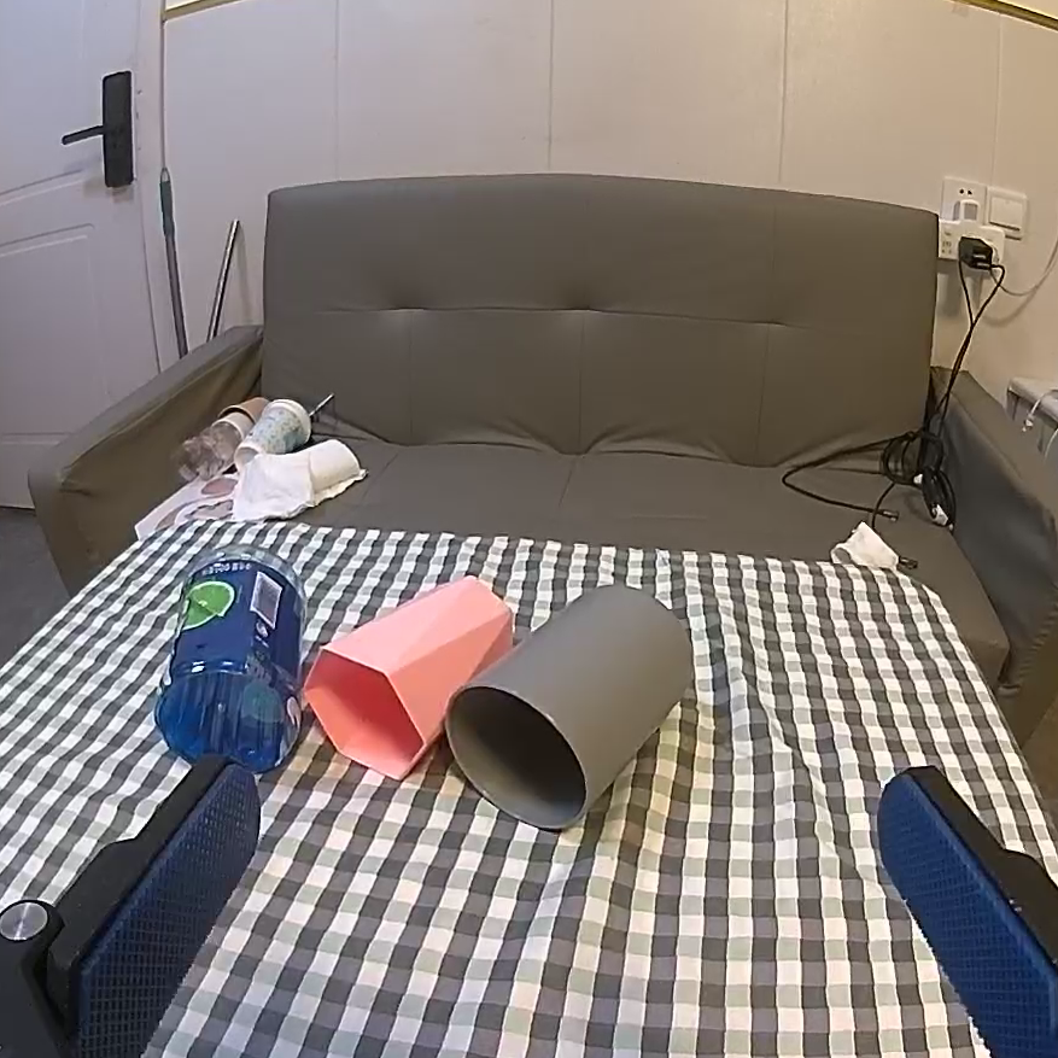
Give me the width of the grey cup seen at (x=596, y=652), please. 6.4 centimeters
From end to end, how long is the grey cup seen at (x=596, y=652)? 11.5 centimeters
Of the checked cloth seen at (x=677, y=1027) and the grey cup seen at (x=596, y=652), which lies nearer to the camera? the checked cloth
